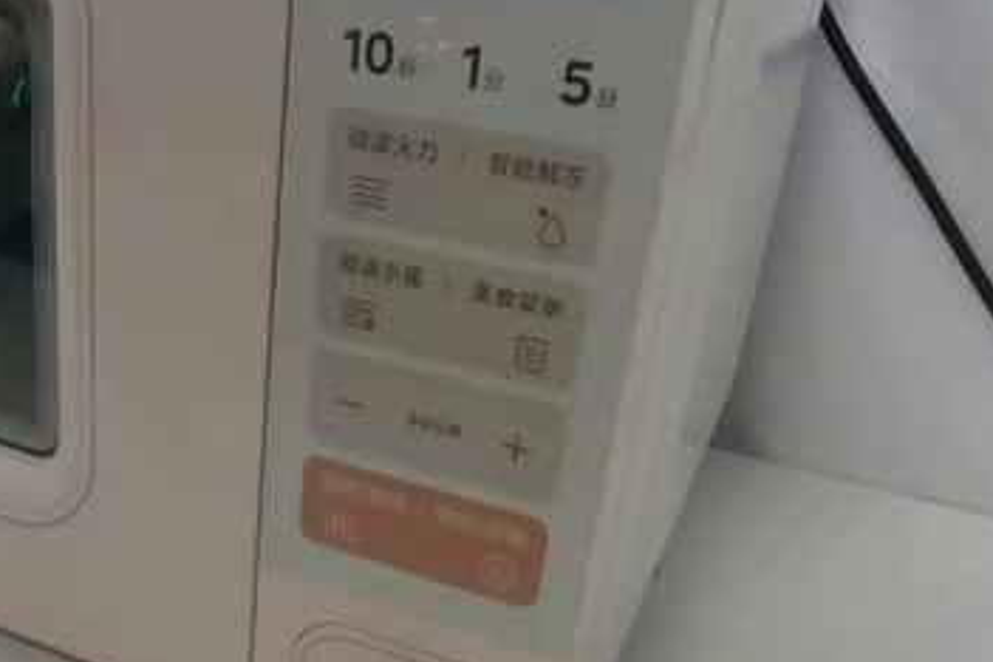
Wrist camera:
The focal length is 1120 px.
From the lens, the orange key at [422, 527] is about 250mm away.
